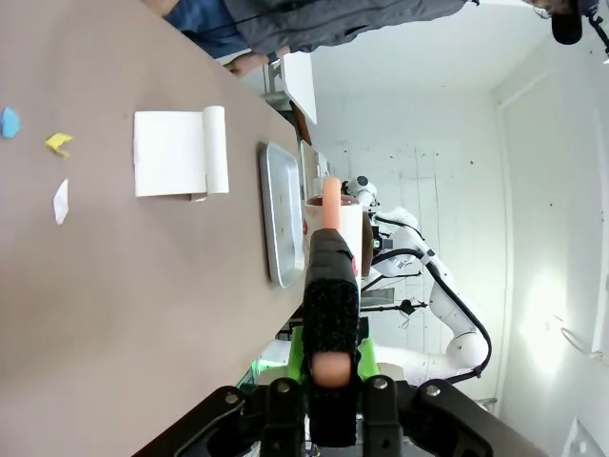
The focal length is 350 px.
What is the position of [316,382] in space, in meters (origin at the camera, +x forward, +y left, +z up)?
(0.118, -0.004, -0.054)

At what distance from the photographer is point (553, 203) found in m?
2.275

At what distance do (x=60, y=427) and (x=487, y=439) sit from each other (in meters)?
0.319

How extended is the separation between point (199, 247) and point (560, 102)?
265.1 cm

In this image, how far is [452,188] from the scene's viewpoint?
3.386m

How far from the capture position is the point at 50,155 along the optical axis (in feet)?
0.794

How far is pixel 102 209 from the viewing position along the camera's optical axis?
310 millimetres

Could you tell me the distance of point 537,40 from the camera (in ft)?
6.355

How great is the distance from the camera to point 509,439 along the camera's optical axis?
0.234ft

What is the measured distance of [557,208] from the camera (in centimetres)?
221.0

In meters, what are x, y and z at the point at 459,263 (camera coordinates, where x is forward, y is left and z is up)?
(3.434, -1.646, -0.312)

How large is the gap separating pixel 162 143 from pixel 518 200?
3.506m

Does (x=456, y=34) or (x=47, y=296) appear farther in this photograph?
(x=456, y=34)

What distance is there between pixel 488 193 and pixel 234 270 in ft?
11.181

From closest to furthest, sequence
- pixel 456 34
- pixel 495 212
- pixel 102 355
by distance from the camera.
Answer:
pixel 102 355 → pixel 456 34 → pixel 495 212

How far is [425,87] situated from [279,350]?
326.0 cm

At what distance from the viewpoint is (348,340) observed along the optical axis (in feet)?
0.386

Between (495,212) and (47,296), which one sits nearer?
(47,296)

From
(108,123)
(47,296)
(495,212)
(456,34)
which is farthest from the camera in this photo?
(495,212)

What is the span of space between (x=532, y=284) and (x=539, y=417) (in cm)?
127.1

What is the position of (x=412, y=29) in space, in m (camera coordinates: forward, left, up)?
(2.303, -0.847, 1.603)

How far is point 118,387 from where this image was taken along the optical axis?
0.301 m

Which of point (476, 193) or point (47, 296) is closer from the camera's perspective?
point (47, 296)
